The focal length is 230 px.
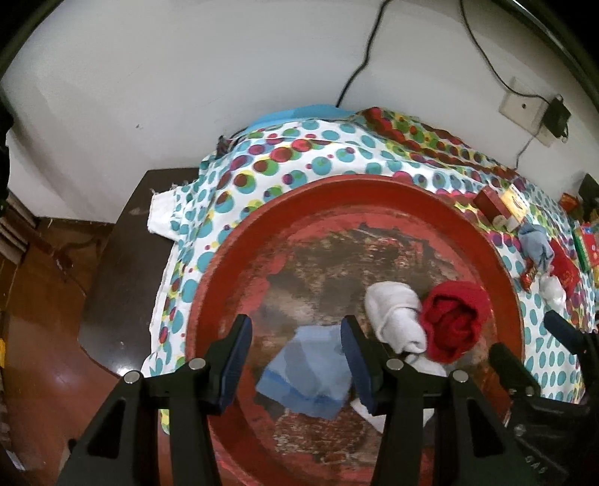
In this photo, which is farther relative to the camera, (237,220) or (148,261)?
(148,261)

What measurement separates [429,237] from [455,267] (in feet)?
0.152

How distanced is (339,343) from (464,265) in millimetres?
190

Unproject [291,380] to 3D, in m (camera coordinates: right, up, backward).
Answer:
(-0.003, -0.086, -0.145)

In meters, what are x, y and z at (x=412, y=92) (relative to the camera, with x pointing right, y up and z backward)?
(0.188, 0.267, -0.260)

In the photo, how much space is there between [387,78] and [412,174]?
166 millimetres

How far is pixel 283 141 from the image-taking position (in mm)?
270

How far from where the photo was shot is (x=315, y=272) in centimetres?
21.6

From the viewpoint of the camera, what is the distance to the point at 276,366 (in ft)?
0.501

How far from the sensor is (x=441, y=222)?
0.227 metres

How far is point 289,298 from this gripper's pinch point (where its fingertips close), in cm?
7.5

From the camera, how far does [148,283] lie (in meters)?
0.364

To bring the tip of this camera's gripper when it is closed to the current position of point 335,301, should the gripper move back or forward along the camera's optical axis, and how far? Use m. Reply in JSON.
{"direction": "forward", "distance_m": 0.073}

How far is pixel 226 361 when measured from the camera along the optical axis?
0.080m

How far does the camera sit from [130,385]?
0.187 ft

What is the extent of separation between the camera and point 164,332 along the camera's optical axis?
0.762ft

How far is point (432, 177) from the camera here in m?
0.265

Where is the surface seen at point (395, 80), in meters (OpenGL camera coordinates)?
(0.155, 0.277, -0.252)

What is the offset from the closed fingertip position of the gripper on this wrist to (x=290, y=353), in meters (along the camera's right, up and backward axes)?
(-0.003, -0.033, -0.024)

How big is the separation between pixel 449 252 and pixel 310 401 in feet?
0.713

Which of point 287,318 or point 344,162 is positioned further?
point 344,162

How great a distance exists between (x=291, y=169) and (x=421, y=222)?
0.166 meters

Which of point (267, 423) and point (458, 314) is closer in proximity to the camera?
point (458, 314)

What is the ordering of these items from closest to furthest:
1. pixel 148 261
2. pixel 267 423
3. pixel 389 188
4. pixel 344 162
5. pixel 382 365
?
pixel 382 365
pixel 267 423
pixel 389 188
pixel 344 162
pixel 148 261

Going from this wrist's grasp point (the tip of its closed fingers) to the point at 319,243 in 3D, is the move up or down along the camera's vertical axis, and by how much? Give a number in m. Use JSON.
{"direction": "up", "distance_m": 0.049}

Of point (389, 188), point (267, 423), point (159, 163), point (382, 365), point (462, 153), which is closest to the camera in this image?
point (382, 365)

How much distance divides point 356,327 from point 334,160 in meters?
0.216
